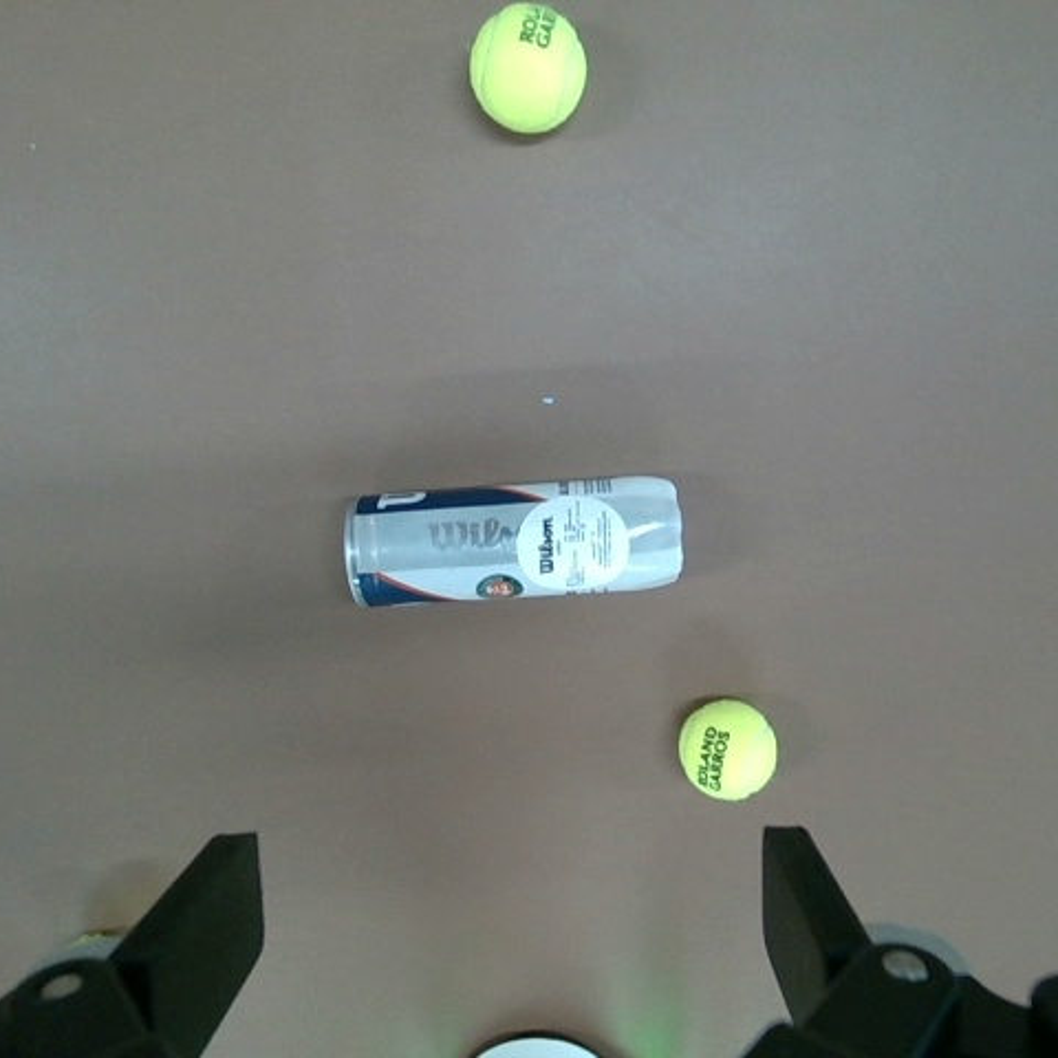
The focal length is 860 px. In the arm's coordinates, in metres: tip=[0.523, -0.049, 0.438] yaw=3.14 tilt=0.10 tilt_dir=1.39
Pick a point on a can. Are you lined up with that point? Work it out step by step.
Can: pixel (580, 534)
Where the gripper would land: (557, 494)
Error right in the picture ≈ 0.014 m
Error up in the picture ≈ -0.023 m
Picture right, in the arm's axes = (cos(yaw), sin(yaw)) = (cos(3.14), sin(3.14)) = (-1.000, 0.002)
Picture up, in the arm's axes = (-sin(yaw), cos(yaw)) = (-0.002, -1.000)
Move = error right * picture right + error up * picture up = 0.014 * (-1.000, 0.002) + (-0.023) * (-0.002, -1.000) = (-0.014, 0.023) m
Target = tip + move = (0.523, -0.049) + (-0.014, 0.023) = (0.509, -0.026) m
Length of the move = sqrt((-0.014)^2 + 0.023^2) = 0.027 m
Lined up (within 0.02 m)? 0.027 >= 0.02, so no
